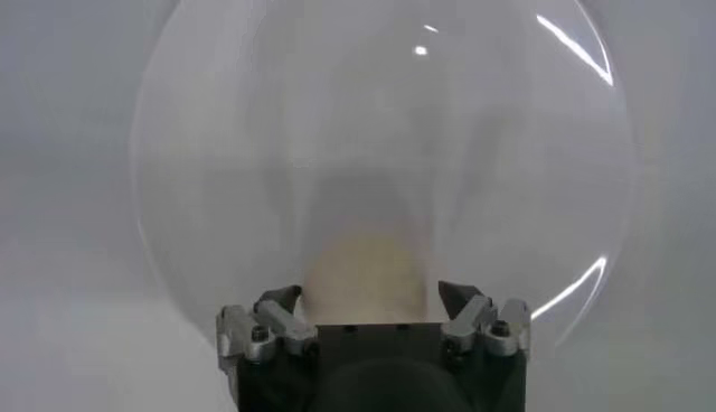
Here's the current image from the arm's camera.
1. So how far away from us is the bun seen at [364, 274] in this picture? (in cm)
Around 23.2 cm
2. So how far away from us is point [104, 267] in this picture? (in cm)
Around 24.1 cm
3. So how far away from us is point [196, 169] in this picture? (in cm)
Around 23.1 cm
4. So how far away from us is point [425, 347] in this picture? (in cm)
Around 15.2 cm
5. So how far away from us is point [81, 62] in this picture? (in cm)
Around 24.1 cm
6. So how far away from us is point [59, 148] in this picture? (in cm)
Around 24.0 cm
